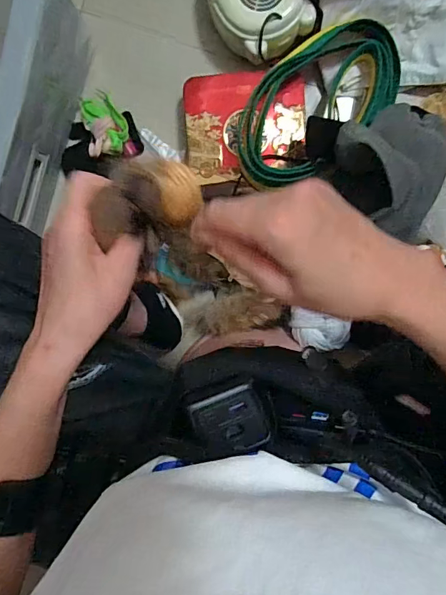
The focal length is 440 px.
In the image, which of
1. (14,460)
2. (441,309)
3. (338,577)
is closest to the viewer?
(338,577)

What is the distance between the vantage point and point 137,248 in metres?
0.308

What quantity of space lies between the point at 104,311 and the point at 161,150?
446 millimetres

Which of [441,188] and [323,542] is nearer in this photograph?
[323,542]

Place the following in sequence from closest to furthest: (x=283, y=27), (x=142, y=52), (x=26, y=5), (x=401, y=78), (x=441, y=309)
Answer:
(x=441, y=309) → (x=26, y=5) → (x=283, y=27) → (x=401, y=78) → (x=142, y=52)

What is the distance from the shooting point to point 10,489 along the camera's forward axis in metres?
0.290

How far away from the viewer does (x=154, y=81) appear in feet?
2.713

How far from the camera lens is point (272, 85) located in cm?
58.7

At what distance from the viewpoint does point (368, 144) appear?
502 mm

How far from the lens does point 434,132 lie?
0.606 m

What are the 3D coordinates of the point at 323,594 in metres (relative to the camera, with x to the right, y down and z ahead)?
(0.040, 0.118, 0.172)

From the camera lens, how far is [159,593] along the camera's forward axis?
185 millimetres

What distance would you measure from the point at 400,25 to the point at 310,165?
247 mm

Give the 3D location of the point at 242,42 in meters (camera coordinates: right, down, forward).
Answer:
(0.026, -0.350, 0.602)

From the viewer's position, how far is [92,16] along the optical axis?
71.2 cm

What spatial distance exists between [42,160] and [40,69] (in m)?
0.119

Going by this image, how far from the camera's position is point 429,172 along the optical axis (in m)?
0.614

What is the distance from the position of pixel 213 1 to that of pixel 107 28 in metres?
0.236

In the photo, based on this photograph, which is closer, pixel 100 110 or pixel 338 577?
pixel 338 577

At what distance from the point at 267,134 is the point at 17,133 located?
0.322 meters

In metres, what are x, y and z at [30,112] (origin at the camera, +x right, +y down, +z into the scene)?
(-0.227, -0.219, 0.518)

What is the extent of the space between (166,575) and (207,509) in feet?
0.116

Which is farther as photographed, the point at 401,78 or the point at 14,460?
the point at 401,78
